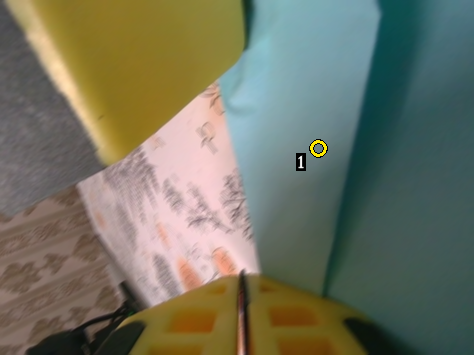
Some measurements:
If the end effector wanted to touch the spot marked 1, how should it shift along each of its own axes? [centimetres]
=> 1.5 cm right / 5.2 cm up / 1.4 cm back
